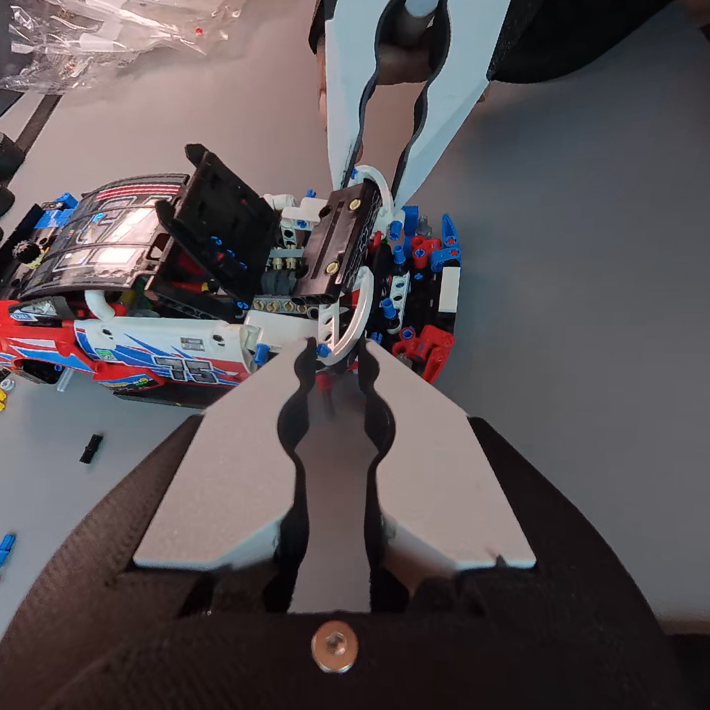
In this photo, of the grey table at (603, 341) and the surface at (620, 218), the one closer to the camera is the grey table at (603, 341).
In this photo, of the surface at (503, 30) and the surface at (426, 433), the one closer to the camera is the surface at (426, 433).
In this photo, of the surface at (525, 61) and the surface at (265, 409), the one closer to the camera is the surface at (265, 409).
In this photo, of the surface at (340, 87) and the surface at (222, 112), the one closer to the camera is the surface at (340, 87).
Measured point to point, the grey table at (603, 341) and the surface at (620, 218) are 7.8 centimeters apart.
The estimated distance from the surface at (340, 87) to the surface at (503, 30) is 7.0 centimeters.
